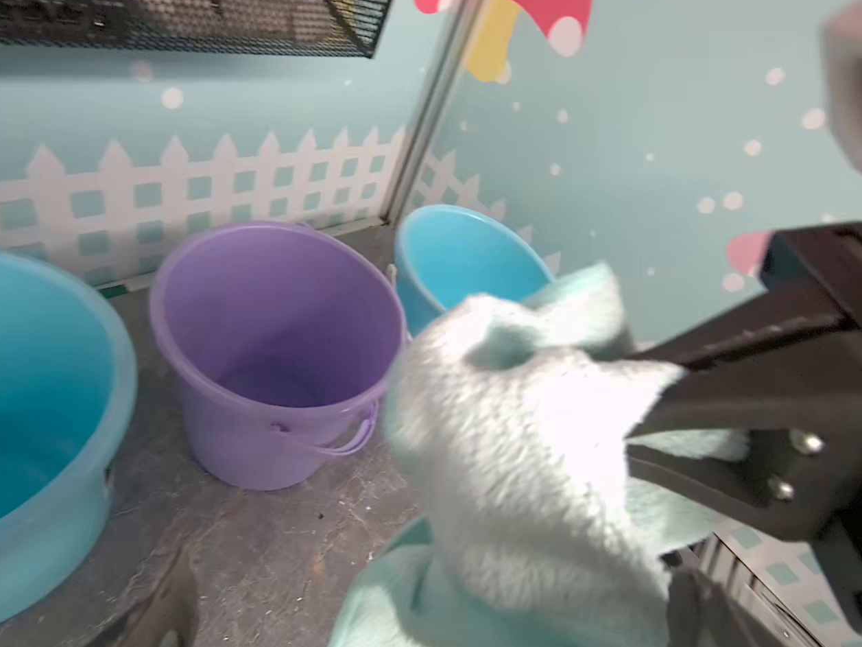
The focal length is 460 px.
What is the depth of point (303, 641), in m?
0.410
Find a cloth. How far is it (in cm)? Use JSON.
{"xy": [522, 584], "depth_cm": 10.1}
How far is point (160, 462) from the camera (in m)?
0.453
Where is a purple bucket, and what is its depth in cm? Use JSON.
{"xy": [275, 313], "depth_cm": 52.0}
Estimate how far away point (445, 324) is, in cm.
12.0
